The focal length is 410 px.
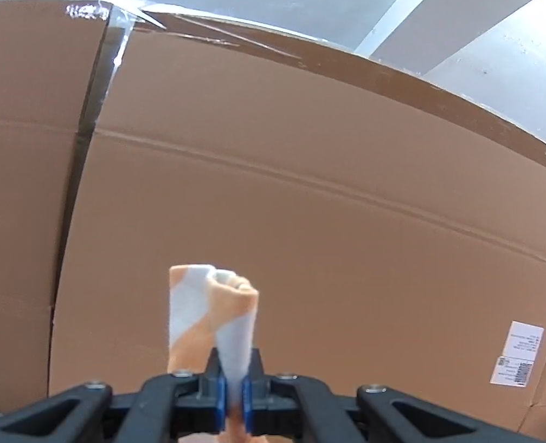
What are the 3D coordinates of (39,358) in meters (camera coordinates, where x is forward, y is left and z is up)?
(0.425, 0.291, -0.168)

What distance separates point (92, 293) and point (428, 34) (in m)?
1.372

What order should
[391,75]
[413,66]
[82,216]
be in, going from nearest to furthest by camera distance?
[82,216] < [391,75] < [413,66]

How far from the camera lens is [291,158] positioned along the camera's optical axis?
439 millimetres

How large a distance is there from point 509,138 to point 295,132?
0.313 m

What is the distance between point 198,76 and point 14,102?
233 mm

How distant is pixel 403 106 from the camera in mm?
466

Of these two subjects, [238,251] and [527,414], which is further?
[527,414]

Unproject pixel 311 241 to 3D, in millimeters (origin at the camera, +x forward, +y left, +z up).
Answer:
(439, -42, -21)

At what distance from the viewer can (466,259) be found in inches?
18.35

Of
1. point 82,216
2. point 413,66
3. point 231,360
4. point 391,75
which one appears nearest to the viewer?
point 231,360

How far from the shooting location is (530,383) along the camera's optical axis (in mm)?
487

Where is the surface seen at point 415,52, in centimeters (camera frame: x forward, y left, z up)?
(141.3, -55.7, 66.5)

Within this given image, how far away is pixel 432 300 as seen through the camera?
0.459 meters

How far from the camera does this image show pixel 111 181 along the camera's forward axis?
41.2 cm

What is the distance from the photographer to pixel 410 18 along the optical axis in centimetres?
121.8

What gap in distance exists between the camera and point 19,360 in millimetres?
421

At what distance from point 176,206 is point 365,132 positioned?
0.753 ft

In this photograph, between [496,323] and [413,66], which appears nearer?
[496,323]

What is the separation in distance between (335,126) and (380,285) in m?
0.188

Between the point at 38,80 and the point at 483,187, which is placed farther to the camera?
the point at 483,187

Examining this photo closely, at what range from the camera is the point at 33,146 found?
418 millimetres

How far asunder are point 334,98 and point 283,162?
0.101 meters
